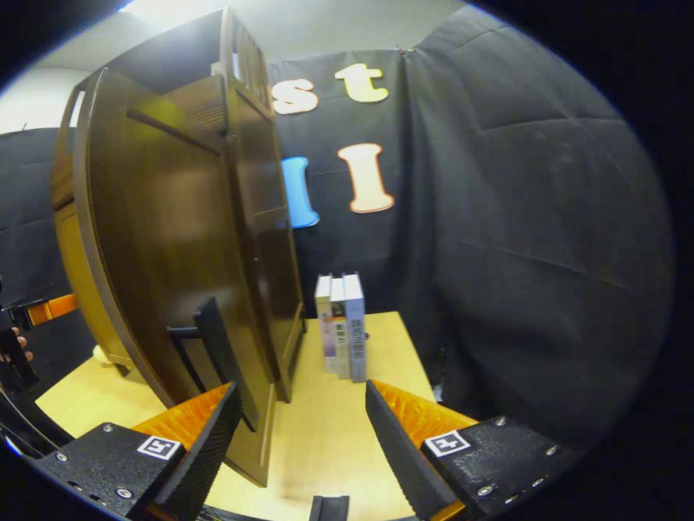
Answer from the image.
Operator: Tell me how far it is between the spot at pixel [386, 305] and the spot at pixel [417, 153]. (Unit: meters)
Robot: 0.741
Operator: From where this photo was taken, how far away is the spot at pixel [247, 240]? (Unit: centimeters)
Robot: 35.1
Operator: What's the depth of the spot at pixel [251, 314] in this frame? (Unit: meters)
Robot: 0.368
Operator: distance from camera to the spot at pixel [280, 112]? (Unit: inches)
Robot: 33.2
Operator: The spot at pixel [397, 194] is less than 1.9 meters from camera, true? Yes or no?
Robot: yes
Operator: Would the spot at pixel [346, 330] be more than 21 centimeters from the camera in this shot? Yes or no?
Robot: yes
